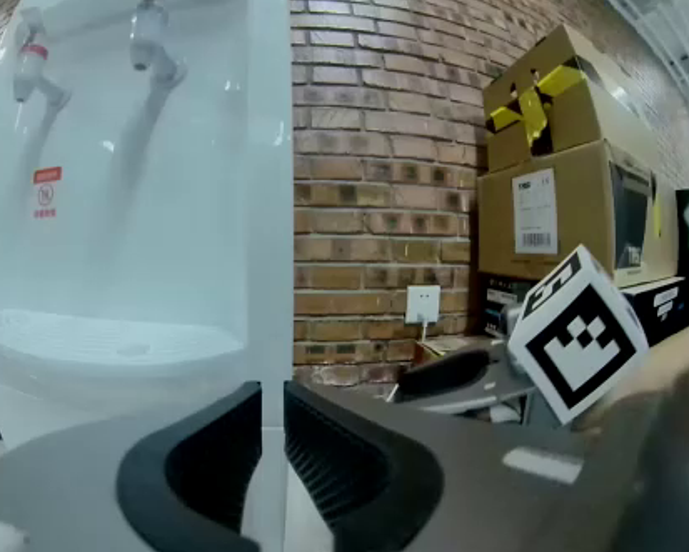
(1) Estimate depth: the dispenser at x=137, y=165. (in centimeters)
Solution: 12.6 cm
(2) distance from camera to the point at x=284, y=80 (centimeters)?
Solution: 12.2 cm
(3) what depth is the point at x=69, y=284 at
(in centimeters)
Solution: 11.7 cm
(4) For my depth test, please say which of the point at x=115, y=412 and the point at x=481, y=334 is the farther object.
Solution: the point at x=481, y=334
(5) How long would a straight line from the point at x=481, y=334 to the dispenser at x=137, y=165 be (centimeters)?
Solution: 75.7 cm
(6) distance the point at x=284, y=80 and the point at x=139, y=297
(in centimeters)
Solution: 17.6 cm
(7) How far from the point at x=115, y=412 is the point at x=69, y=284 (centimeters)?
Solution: 10.7 cm
